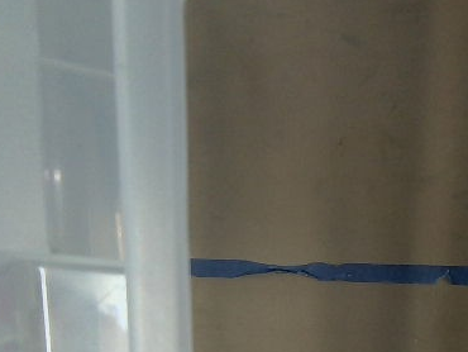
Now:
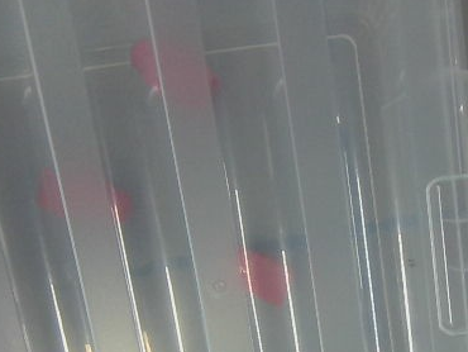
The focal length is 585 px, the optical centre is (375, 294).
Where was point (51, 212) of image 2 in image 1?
out of view
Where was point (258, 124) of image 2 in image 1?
out of view
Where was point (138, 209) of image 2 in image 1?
out of view
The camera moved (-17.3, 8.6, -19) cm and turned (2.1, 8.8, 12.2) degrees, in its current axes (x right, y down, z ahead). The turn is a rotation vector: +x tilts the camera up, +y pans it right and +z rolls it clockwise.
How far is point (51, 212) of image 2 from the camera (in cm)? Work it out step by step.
In image 1: out of view, so can't triangulate
Depth by eye ≈ 39.3 cm
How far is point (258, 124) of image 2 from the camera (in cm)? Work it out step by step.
In image 1: out of view, so can't triangulate
Depth by eye ≈ 39.9 cm
